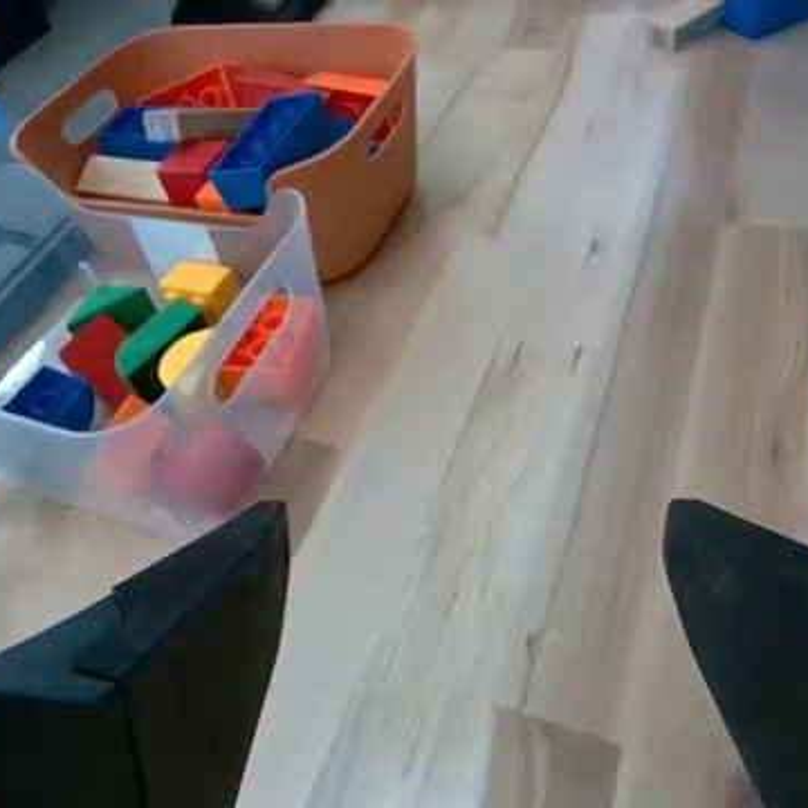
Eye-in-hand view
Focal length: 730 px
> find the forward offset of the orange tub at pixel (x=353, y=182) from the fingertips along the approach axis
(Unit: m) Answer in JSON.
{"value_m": 0.268}
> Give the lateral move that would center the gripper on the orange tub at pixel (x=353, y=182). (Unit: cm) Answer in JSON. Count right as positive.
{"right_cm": -3.8}
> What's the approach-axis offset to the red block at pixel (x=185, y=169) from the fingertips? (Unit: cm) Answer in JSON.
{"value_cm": 28.5}
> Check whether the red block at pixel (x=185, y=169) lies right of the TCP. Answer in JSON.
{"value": false}
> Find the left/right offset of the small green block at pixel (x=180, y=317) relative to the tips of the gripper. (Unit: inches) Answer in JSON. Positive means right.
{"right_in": -4.5}
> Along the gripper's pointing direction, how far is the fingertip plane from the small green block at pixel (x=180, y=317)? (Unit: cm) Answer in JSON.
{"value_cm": 22.9}
